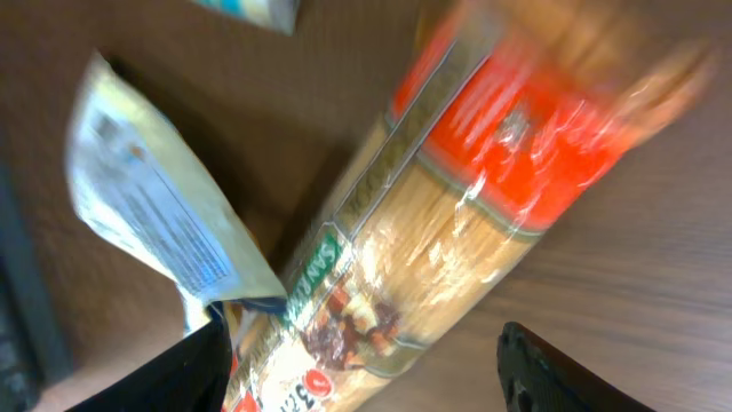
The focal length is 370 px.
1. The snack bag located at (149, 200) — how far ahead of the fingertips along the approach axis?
That'd be 0.136 m.
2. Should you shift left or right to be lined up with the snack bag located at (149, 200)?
Left, no doubt.
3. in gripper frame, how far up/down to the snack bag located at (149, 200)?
You'd move 0.022 m down.
